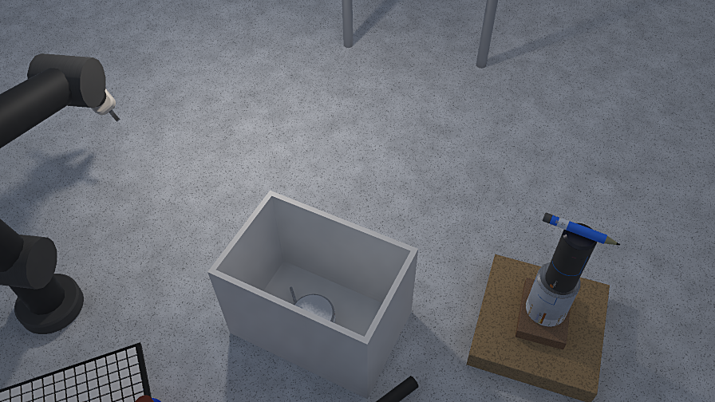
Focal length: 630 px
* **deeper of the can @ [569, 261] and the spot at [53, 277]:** spot at [53, 277]
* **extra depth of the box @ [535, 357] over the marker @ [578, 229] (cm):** 17
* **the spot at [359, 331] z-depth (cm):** 122
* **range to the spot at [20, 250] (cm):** 109
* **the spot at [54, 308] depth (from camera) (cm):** 122
